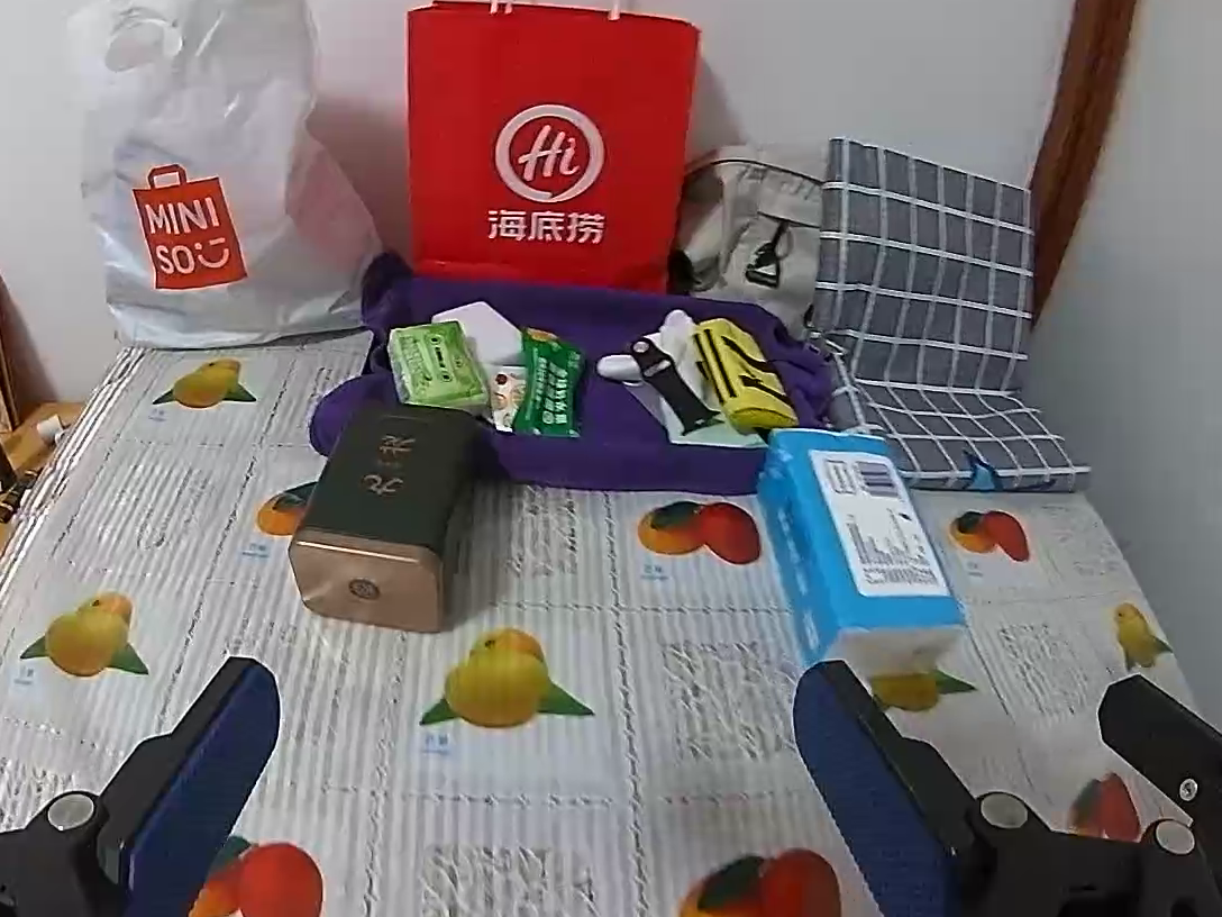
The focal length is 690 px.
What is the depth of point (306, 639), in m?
0.37
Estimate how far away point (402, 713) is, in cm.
33.7
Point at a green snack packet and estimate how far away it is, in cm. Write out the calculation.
Position in the image: (432, 363)
Edges: (394, 374), (477, 363)
Span in pixels = sqrt((477 - 394)^2 + (374 - 363)^2) = 84 px
Real span: about 6.0 cm
Distance = focal length * real span / span in pixels = 690 * 6.0 / 84 = 49.3 cm
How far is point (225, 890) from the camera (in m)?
0.26
